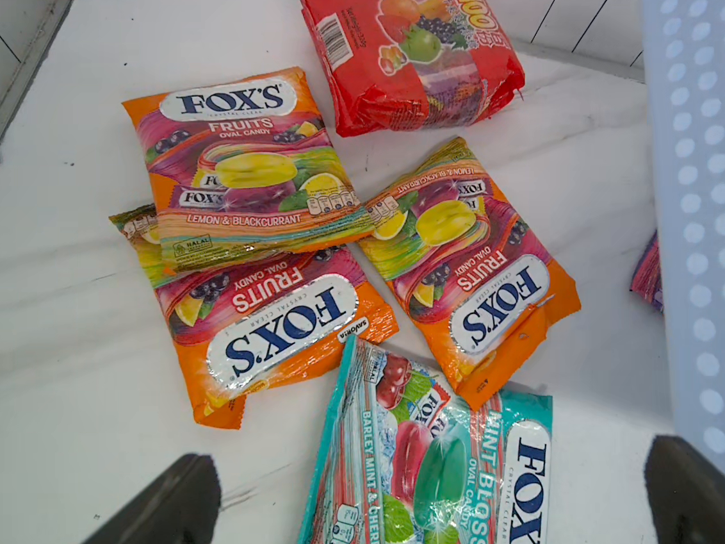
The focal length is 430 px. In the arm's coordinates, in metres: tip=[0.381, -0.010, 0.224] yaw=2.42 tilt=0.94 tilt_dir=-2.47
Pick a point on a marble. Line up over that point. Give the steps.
Marble: at (24, 418)
Where the gripper would land: (327, 451)
Error right in the image ~ -0.176 m
Error up in the image ~ 0.017 m
Image right, in the arm's axes = (cos(yaw), sin(yaw)) = (cos(2.42), sin(2.42)) = (-0.751, 0.661)
Image up, in the arm's axes = (-sin(yaw), cos(yaw)) = (-0.661, -0.751)
Move = error right * image right + error up * image up = -0.176 * (-0.751, 0.661) + 0.017 * (-0.661, -0.751) = (0.121, -0.129) m
Goal = tip + move = (0.381, -0.010) + (0.121, -0.129) = (0.502, -0.139) m
Length of the move = sqrt(0.121**2 + (-0.129)**2) = 0.177 m
Lined up to begin with (within 0.02 m)? 0.177 >= 0.02, so no
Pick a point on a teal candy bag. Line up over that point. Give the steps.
Teal candy bag: at (426, 514)
Where the gripper would land: (327, 451)
Error right in the image ~ 0.065 m
Error up in the image ~ -0.033 m
Image right, in the arm's axes = (cos(yaw), sin(yaw)) = (cos(2.42), sin(2.42)) = (-0.751, 0.661)
Image up, in the arm's axes = (-sin(yaw), cos(yaw)) = (-0.661, -0.751)
Move = error right * image right + error up * image up = 0.065 * (-0.751, 0.661) + (-0.033) * (-0.661, -0.751) = (-0.027, 0.068) m
Goal = tip + move = (0.381, -0.010) + (-0.027, 0.068) = (0.354, 0.058) m
Length of the move = sqrt((-0.027)**2 + 0.068**2) = 0.073 m
Lined up to begin with (within 0.02 m)? 0.073 >= 0.02, so no
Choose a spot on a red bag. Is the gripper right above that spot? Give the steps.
Red bag: at (421, 65)
Where the gripper would land: (327, 451)
Error right in the image ~ 0.050 m
Error up in the image ~ 0.258 m
Image right, in the arm's axes = (cos(yaw), sin(yaw)) = (cos(2.42), sin(2.42)) = (-0.751, 0.661)
Image up, in the arm's axes = (-sin(yaw), cos(yaw)) = (-0.661, -0.751)
Move = error right * image right + error up * image up = 0.050 * (-0.751, 0.661) + 0.258 * (-0.661, -0.751) = (-0.208, -0.161) m
Goal = tip + move = (0.381, -0.010) + (-0.208, -0.161) = (0.173, -0.171) m
Length of the move = sqrt((-0.208)**2 + (-0.161)**2) = 0.263 m
Lined up (within 0.02 m)? 0.263 >= 0.02, so no
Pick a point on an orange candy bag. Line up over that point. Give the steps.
Orange candy bag: at (477, 281)
Where the gripper would land: (327, 451)
Error right in the image ~ 0.100 m
Error up in the image ~ 0.106 m
Image right, in the arm's axes = (cos(yaw), sin(yaw)) = (cos(2.42), sin(2.42)) = (-0.751, 0.661)
Image up, in the arm's axes = (-sin(yaw), cos(yaw)) = (-0.661, -0.751)
Move = error right * image right + error up * image up = 0.100 * (-0.751, 0.661) + 0.106 * (-0.661, -0.751) = (-0.145, -0.014) m
Goal = tip + move = (0.381, -0.010) + (-0.145, -0.014) = (0.236, -0.024) m
Length of the move = sqrt((-0.145)**2 + (-0.014)**2) = 0.146 m
Lined up to begin with (within 0.02 m)? 0.146 >= 0.02, so no
